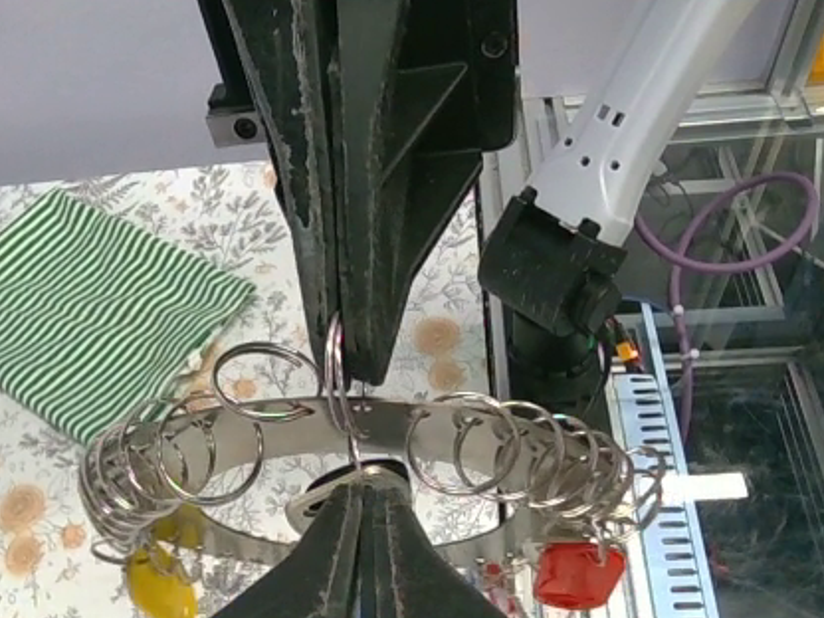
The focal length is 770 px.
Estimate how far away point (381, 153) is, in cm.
13.7
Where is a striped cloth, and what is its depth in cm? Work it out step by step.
Position in the image: (80, 313)
Edges: (14, 397), (137, 227)
Span in pixels = sqrt((137 - 14)**2 + (397 - 227)**2) = 210 px
Real span ~ 19.3 cm
Distance from the camera = focal length * real span / span in pixels = 770 * 19.3 / 210 = 70.8 cm
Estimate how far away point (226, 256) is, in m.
0.714
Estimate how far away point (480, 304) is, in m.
0.648
